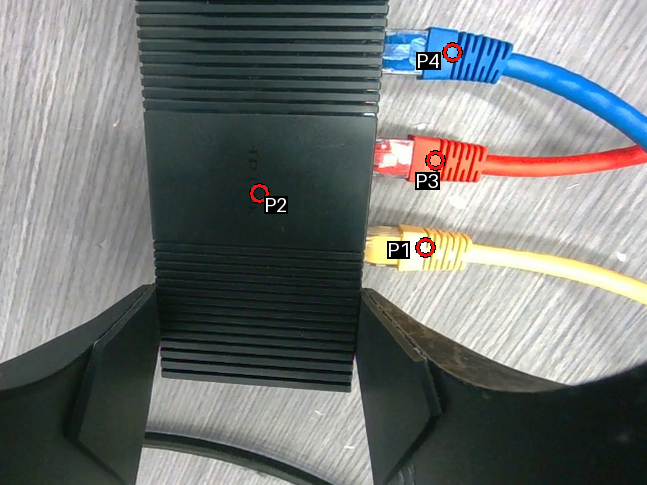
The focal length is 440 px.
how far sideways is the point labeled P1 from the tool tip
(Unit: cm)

5.4 centimetres right

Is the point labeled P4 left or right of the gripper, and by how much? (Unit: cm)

5.4 centimetres right

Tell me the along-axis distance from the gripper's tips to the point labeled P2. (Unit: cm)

0.7 centimetres

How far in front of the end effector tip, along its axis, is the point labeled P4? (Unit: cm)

3.1 centimetres

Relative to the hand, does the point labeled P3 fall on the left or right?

right

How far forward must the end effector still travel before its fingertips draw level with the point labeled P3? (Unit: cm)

1.8 centimetres

